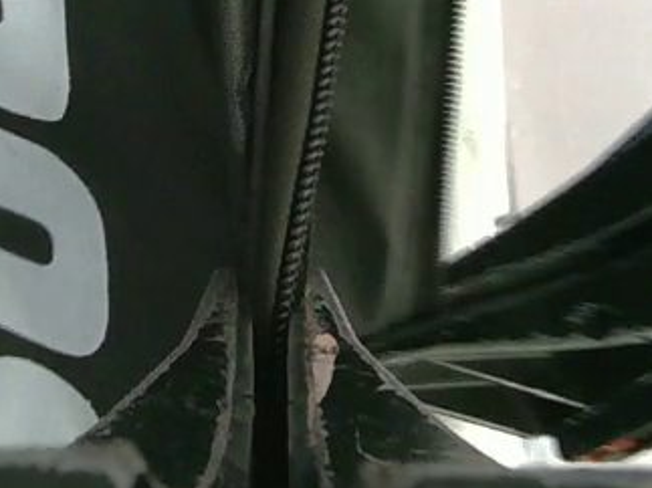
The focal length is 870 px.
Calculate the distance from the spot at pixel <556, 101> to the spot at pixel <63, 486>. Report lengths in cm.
~74.0 centimetres
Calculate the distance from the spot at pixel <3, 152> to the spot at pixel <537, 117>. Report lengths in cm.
~62.1 centimetres
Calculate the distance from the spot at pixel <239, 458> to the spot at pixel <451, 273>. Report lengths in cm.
~15.9 centimetres
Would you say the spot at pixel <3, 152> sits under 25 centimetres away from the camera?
yes
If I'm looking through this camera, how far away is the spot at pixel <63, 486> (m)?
0.033 metres or so.
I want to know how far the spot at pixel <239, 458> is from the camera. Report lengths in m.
Roughly 0.076 metres from the viewpoint.
